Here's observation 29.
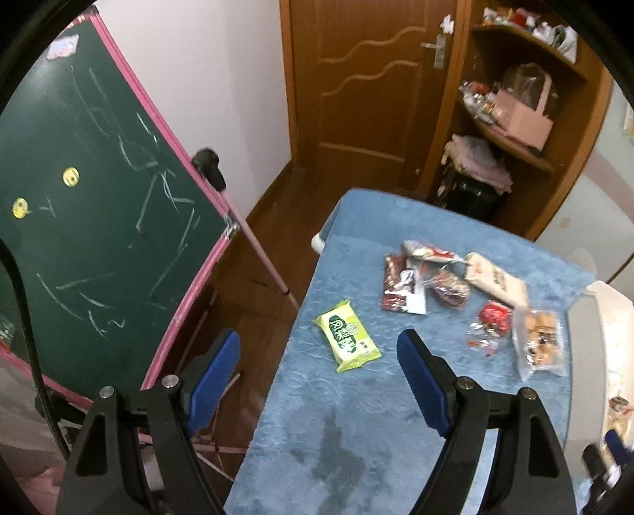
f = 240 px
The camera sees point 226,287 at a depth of 1.083 m.
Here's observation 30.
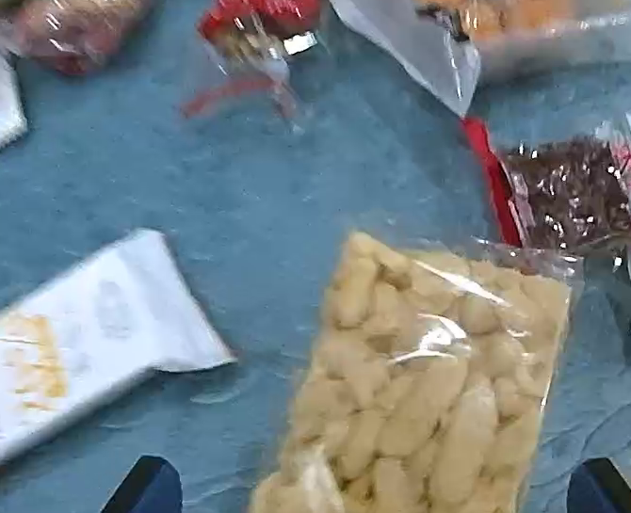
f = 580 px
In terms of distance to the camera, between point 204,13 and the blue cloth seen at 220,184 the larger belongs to point 204,13.
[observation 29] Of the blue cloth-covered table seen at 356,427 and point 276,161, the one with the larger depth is point 276,161.
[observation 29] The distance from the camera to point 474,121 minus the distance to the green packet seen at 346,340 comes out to 0.392 m.
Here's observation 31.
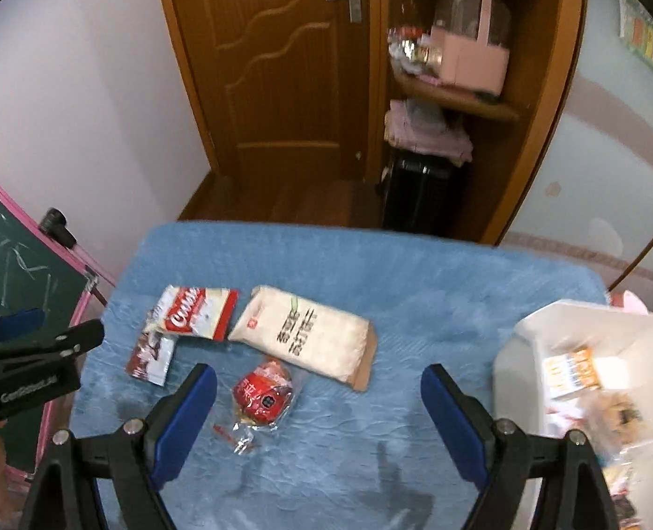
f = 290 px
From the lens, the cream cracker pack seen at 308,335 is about 0.238 m away.
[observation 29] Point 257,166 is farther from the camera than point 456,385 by 1.072 m.
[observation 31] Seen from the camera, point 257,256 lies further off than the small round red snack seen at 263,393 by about 0.116 m.
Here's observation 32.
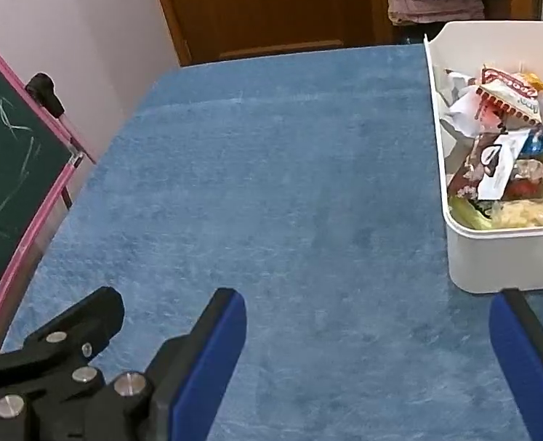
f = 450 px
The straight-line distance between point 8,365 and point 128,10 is 1.632 m.
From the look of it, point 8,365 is 0.107 m from the camera.
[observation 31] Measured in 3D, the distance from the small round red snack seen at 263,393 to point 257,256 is 0.160 m.
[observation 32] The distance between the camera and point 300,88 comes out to 0.570 m.
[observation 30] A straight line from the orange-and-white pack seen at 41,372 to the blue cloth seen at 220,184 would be 0.089 m long.
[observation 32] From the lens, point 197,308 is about 0.376 m away.
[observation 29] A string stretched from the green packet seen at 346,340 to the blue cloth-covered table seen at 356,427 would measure 0.092 m.
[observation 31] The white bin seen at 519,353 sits 0.176 m from the camera.
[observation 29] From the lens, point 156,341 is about 0.374 m away.
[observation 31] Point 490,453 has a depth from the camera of 0.057 m.
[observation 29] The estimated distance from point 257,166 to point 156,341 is 1.008 m.
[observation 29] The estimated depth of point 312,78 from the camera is 1.025 m.
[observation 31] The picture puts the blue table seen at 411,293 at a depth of 0.276 m.
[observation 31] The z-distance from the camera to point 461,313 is 0.261 m.
